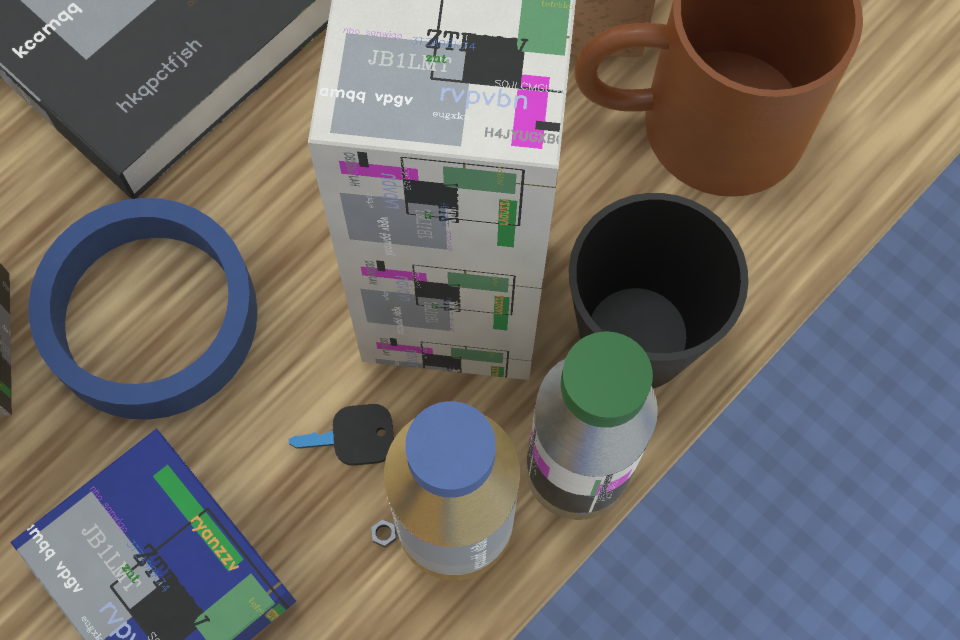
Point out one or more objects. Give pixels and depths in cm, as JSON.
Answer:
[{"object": "bottle", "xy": [591, 426], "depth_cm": 47.7}]

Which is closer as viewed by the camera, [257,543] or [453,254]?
[453,254]

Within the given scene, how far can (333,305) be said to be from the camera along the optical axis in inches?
24.43

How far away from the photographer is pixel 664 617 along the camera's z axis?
4.192ft

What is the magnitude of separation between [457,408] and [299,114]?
0.778 feet

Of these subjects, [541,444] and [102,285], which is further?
[102,285]

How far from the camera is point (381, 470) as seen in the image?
0.596 metres

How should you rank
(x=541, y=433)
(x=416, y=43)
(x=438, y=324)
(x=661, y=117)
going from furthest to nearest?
(x=661, y=117)
(x=438, y=324)
(x=541, y=433)
(x=416, y=43)

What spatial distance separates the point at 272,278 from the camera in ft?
2.049

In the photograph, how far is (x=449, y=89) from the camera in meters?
0.413

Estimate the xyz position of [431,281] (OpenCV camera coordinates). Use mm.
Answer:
(-18, -14, 506)

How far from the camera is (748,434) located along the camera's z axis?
1.335 metres

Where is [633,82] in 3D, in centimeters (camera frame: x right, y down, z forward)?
(7.2, -11.2, 65.8)

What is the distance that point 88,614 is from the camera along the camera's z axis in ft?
1.799

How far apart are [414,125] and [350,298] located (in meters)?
0.137

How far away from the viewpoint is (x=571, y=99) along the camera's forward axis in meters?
0.655

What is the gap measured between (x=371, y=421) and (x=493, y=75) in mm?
224

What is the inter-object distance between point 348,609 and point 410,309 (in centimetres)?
13.3
